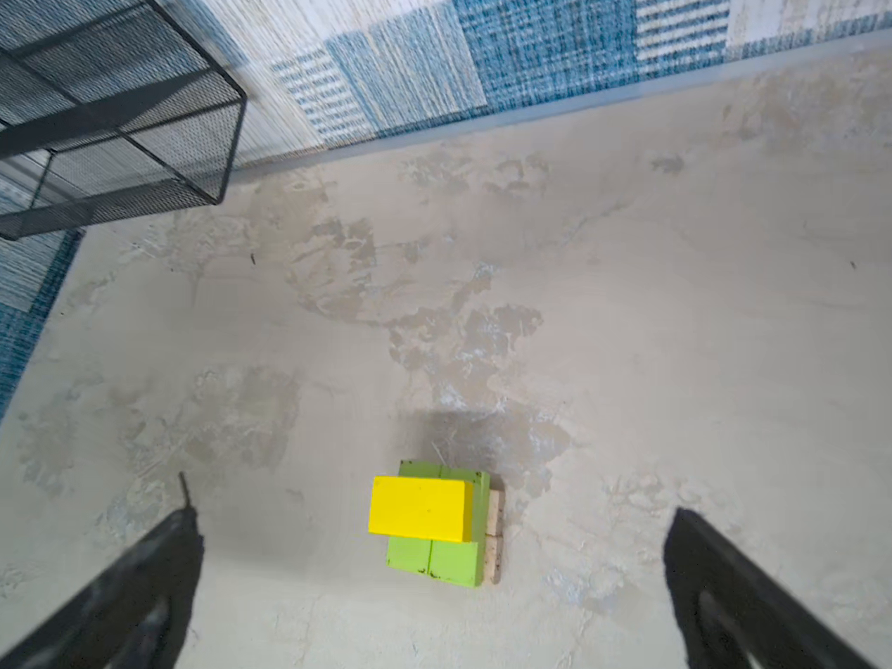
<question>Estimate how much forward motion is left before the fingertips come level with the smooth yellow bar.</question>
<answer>approximately 12.7 cm</answer>
